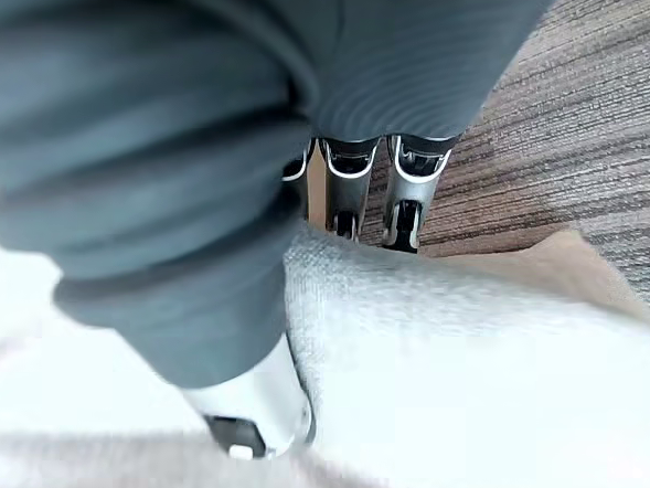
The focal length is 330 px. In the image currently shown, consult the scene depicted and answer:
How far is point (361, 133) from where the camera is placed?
83 mm

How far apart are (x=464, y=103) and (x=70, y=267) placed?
8.5 cm

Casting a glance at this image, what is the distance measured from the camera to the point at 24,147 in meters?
0.040

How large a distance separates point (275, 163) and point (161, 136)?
0.066 ft

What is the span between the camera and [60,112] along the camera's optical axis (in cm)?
3.8

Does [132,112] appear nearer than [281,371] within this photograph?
Yes

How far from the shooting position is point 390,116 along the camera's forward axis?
78 millimetres

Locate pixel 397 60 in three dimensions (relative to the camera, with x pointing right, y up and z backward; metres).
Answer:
(0.012, 0.031, -0.058)

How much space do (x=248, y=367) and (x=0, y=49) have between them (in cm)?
6.5

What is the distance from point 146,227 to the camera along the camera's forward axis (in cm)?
4.9

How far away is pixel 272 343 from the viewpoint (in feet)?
0.252

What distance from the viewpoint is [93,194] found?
0.044 meters

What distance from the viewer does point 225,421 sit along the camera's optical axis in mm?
79

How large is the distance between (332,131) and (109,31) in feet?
0.167

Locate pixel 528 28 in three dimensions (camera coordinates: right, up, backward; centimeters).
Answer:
(3.7, 4.0, -6.5)

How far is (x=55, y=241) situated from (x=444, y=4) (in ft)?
0.218

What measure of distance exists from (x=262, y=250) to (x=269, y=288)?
1.2cm

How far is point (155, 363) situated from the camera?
0.223 ft

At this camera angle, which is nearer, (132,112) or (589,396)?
(132,112)

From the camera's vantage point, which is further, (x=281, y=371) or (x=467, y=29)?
(x=281, y=371)

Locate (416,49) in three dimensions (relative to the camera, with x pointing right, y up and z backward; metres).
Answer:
(0.015, 0.032, -0.057)

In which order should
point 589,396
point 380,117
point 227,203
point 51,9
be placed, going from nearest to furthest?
point 51,9, point 227,203, point 380,117, point 589,396

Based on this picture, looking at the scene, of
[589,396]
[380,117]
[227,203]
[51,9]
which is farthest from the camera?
[589,396]
